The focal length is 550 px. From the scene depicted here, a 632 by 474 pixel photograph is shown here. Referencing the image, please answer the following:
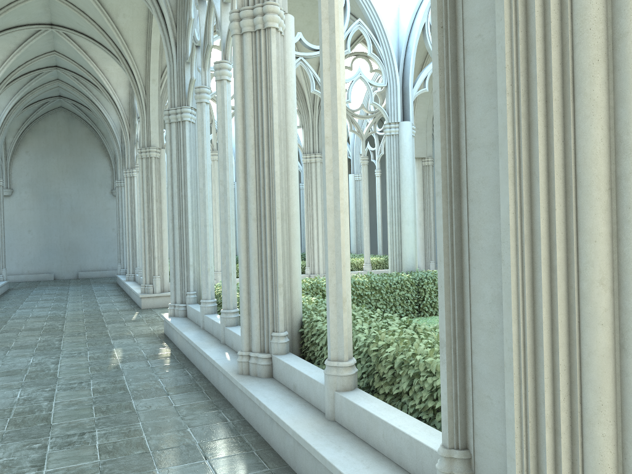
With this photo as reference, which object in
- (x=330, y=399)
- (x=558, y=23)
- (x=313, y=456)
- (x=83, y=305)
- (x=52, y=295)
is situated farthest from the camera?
(x=52, y=295)

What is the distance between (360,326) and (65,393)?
3727 mm

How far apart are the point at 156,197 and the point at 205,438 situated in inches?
394

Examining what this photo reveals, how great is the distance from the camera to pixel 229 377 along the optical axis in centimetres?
564

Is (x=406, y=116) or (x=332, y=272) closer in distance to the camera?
(x=332, y=272)

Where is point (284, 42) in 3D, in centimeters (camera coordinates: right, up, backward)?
(-33, 202, -567)

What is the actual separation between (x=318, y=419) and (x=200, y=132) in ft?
17.9

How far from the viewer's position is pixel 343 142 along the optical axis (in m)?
4.19

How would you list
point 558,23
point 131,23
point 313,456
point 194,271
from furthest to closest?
point 131,23, point 194,271, point 313,456, point 558,23

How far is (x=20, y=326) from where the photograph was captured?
1139 centimetres

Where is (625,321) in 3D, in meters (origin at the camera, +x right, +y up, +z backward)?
(1.10, -0.30, -1.95)

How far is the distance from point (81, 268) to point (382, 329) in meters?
23.0

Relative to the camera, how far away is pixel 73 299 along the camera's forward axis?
53.4 ft

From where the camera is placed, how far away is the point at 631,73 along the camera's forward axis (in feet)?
6.27

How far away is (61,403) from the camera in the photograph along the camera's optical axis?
19.5 feet

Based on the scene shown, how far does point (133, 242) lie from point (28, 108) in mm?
8158

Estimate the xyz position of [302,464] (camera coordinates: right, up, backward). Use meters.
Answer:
(-0.10, -1.64, -3.95)

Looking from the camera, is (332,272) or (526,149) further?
(332,272)

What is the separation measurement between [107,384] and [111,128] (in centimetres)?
1663

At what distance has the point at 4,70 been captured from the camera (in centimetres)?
1600

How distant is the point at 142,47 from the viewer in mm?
13484

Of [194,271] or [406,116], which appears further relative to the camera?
[406,116]

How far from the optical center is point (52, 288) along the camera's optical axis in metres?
20.2
